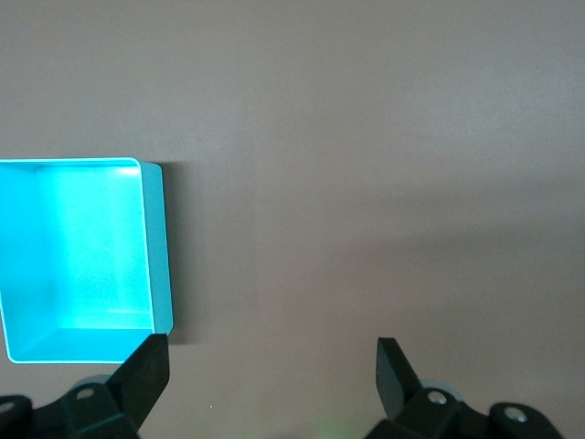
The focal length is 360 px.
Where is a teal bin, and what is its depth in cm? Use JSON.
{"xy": [86, 285], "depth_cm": 64.2}
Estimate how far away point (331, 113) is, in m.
0.582
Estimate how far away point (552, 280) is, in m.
0.619
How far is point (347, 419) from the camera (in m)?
0.671
